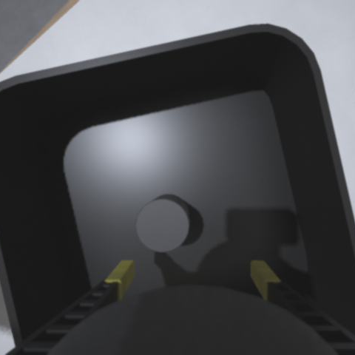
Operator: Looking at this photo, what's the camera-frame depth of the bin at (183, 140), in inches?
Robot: 7.8 in.
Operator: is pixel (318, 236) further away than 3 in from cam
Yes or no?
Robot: Yes.
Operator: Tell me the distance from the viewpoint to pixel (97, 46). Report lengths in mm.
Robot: 205 mm.
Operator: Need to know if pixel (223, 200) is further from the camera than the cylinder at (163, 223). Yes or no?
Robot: Yes.
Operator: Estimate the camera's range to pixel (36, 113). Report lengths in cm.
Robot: 17.5 cm.
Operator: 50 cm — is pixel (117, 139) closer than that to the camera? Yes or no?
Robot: Yes.
